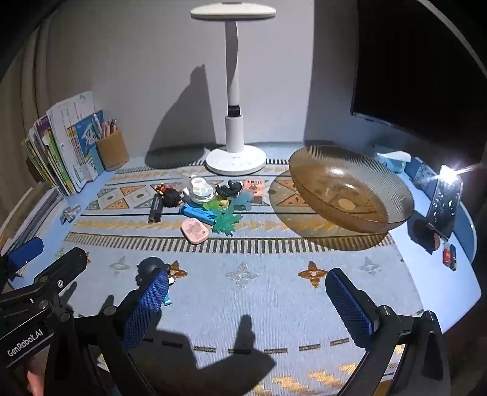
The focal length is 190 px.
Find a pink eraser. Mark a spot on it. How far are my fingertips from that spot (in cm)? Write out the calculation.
Where the fingertips would meet: pixel (247, 267), depth ≈ 12.9 cm
Pink eraser: pixel (195, 231), depth ≈ 29.1 cm
Forward = object depth - fingertip depth = 29.1 - 12.9 = 16.2 cm
Right of the fingertips ≈ -8.2 cm
Down from the fingertips ≈ -1.1 cm
Total distance = √(forward² + right² + down²) = √(16.2² + (-8.2)² + (-1.1)²) = 18.2 cm
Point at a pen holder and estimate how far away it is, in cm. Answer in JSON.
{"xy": [112, 150], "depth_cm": 46.4}
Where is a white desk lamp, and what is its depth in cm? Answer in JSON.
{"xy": [237, 158], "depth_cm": 46.0}
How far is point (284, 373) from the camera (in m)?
0.149
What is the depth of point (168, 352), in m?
0.163
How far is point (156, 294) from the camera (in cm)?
9.0
